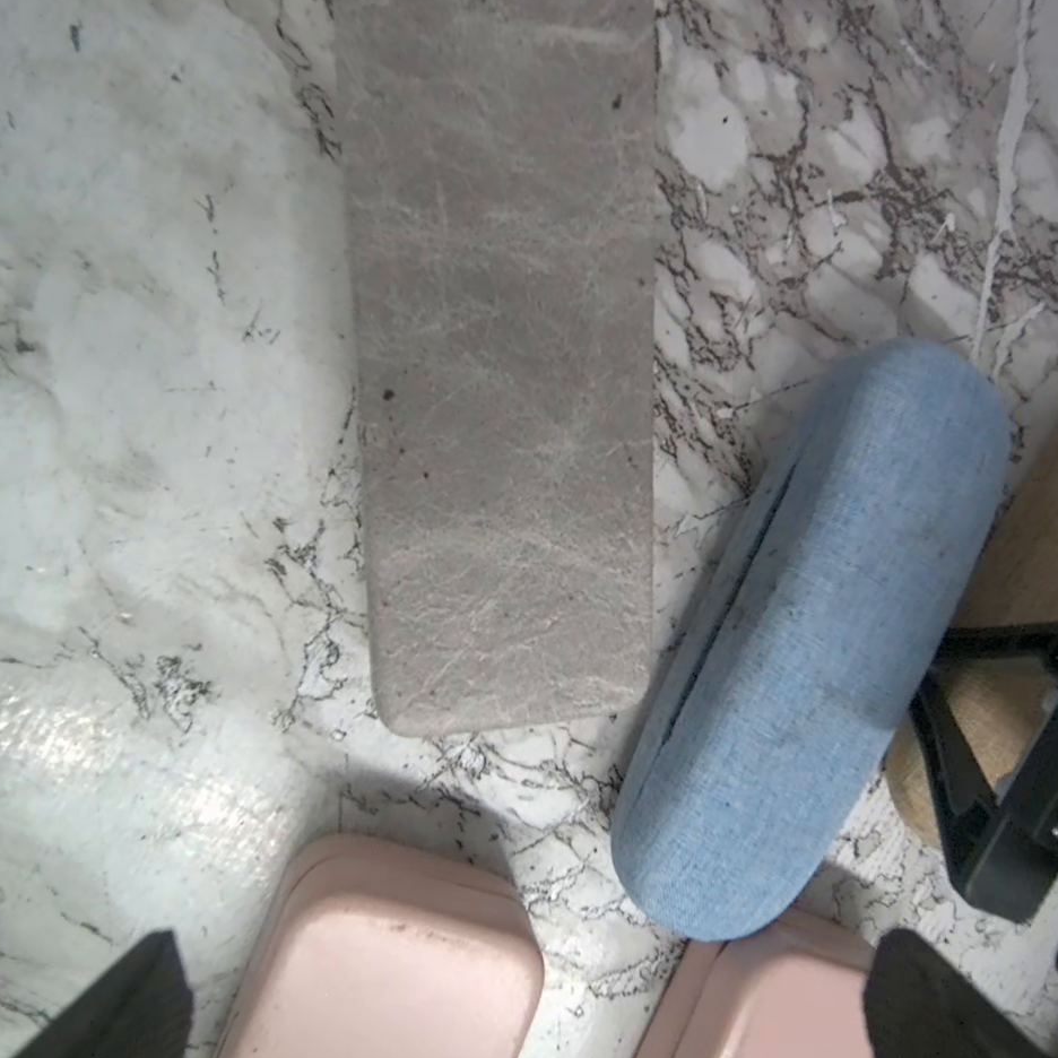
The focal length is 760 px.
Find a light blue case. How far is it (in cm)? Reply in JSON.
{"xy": [839, 581], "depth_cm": 18.3}
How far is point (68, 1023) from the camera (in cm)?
7.7
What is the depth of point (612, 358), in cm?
16.6
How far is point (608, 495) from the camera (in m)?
0.17
